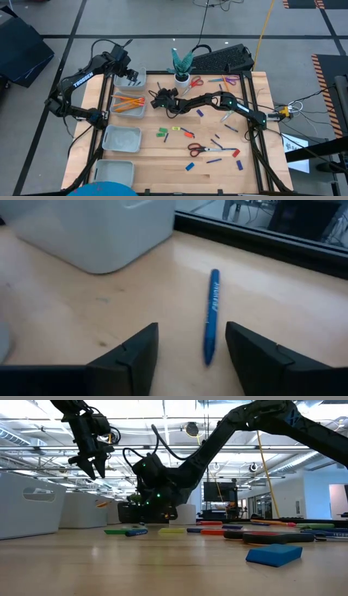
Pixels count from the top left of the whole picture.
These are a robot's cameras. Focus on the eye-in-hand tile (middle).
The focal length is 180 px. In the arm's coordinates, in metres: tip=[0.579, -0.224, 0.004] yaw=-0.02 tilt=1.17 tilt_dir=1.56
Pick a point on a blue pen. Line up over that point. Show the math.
Blue pen: pixel (211, 314)
Going straight down, the gripper lands at: (191, 339)
Offset right in the picture ≈ 0.015 m
Offset up in the picture ≈ 0.015 m
Picture right, in the arm's axes = (cos(yaw), sin(yaw)) = (cos(-0.02), sin(-0.02)) = (1.000, -0.020)
Picture up, in the arm's axes = (-sin(yaw), cos(yaw)) = (0.020, 1.000)
Move = offset right · picture right + offset up · picture up = 0.015 · (1.000, -0.020) + 0.015 · (0.020, 1.000) = (0.015, 0.015) m
Goal = tip + move = (0.579, -0.224) + (0.015, 0.015) = (0.594, -0.209) m
Distance to move = √(0.015² + 0.015²) = 0.021 m
Already lined up (within 0.02 m)? 0.021 ≥ 0.02, so no
